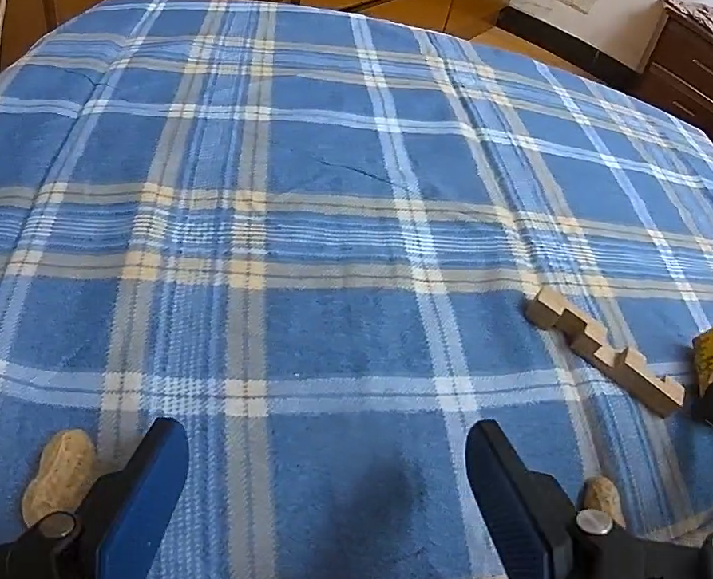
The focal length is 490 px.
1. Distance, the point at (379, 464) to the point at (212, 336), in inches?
2.6 in
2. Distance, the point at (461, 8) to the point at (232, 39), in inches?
56.7 in
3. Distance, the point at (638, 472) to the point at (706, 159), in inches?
13.1 in
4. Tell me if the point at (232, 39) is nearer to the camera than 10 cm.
no
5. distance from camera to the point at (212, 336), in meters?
0.151 m
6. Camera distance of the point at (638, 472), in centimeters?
14.7 cm
